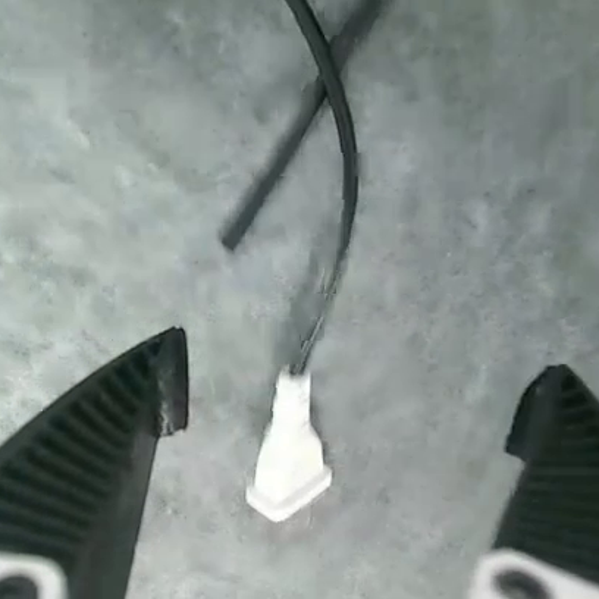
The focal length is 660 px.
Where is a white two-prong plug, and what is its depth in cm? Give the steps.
Position in the image: (288, 463)
Edge pixels: (263, 439), (324, 455)
Size in the image = √((324 − 263)² + (455 − 439)²) = 63 px
Real size ≈ 1.9 cm
Distance = focal length × real size / size in the image = 660 × 1.9 / 63 = 19.9 cm
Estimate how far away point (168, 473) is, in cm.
20.7
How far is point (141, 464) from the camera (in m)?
0.103
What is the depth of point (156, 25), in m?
0.162
